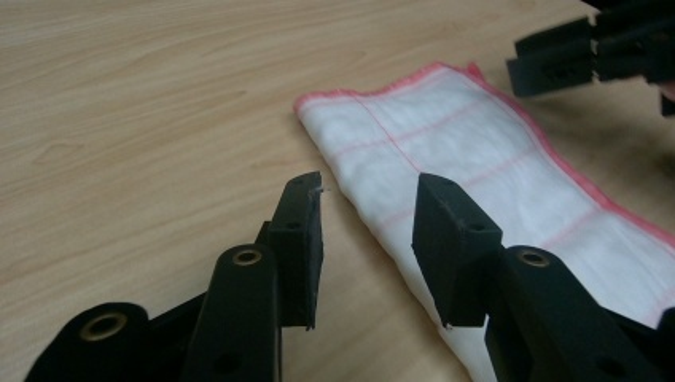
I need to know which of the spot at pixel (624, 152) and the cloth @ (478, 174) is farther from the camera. My answer is the spot at pixel (624, 152).
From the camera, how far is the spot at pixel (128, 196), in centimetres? 16 centimetres, roughly.
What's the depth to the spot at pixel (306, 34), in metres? I'd estimate 0.26 metres.
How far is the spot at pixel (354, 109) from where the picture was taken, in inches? Looks like 8 inches.
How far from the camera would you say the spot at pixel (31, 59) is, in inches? Roughly 8 inches from the viewpoint.
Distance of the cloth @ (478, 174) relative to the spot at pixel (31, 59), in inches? Around 11 inches, point to point.
